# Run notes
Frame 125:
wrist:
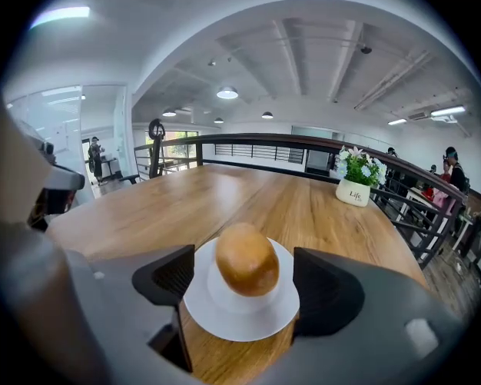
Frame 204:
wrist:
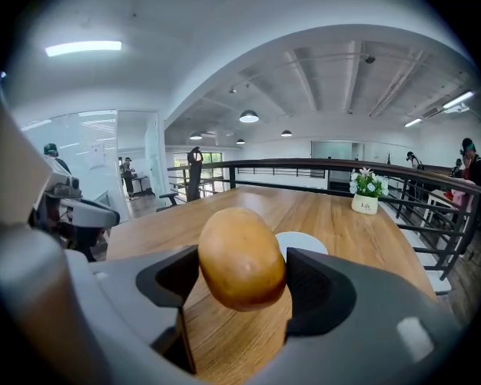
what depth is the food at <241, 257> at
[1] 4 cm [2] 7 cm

2

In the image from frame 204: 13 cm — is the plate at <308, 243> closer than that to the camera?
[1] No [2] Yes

1

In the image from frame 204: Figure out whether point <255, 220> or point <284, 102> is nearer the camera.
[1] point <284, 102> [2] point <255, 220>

2

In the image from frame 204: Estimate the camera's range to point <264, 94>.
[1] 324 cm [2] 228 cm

1

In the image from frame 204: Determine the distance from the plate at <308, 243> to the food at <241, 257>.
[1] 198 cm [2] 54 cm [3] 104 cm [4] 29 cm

4

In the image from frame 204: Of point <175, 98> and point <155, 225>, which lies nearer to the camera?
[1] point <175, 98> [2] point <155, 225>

2

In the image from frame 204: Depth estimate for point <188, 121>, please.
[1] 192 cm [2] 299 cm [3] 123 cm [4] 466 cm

4

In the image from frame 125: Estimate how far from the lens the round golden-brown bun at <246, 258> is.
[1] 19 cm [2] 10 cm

2

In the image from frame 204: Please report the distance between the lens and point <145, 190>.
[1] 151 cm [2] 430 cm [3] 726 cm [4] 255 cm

2

